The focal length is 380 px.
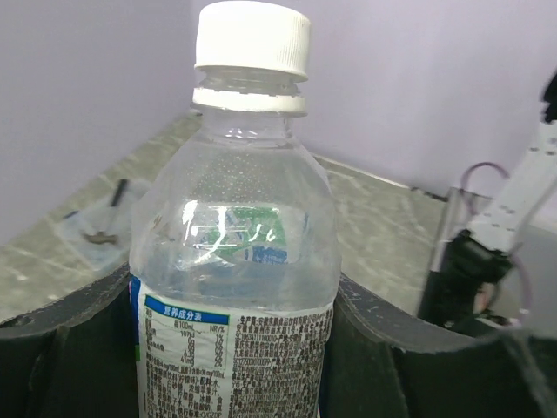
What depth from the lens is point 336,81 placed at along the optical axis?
0.860m

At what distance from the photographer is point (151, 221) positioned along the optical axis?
9.3 cm

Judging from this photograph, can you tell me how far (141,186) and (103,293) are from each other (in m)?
0.690

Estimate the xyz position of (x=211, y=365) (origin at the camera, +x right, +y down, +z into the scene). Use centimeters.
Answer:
(-1.6, 3.7, 8.7)

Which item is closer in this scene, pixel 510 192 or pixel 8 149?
pixel 510 192

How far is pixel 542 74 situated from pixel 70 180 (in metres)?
0.917

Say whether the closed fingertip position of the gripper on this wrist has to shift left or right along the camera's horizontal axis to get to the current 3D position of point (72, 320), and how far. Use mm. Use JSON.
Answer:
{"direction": "left", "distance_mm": 26}

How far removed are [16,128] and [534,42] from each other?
0.896m

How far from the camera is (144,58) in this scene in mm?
826

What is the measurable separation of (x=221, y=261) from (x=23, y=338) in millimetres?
41

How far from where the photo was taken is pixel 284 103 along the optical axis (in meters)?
0.094

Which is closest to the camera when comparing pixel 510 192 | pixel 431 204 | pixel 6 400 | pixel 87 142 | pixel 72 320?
pixel 6 400

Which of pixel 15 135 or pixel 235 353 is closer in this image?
pixel 235 353

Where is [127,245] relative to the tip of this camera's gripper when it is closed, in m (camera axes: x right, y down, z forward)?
(-0.249, 0.045, 0.495)

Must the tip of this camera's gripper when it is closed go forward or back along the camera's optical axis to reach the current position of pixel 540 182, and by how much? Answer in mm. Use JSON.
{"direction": "forward", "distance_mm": 334}

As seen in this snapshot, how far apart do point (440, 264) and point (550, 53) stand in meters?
0.401

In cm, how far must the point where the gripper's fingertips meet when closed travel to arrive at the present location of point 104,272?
55.3

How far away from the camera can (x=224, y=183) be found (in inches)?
3.56

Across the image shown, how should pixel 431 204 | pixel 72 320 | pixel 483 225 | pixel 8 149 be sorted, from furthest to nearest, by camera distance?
pixel 431 204
pixel 8 149
pixel 483 225
pixel 72 320

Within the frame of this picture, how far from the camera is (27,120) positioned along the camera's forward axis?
0.622m

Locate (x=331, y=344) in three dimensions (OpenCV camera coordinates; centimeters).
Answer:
(1.3, 3.5, 9.7)

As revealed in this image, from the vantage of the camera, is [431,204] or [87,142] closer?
[87,142]

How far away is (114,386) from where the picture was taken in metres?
0.086

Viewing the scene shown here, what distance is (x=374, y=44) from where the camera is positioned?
0.778 m

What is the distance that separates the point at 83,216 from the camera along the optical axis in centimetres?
67.0

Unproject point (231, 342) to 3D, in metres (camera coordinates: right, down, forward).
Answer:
(-0.011, 0.031, 0.086)

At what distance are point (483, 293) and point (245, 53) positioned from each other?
0.712 meters
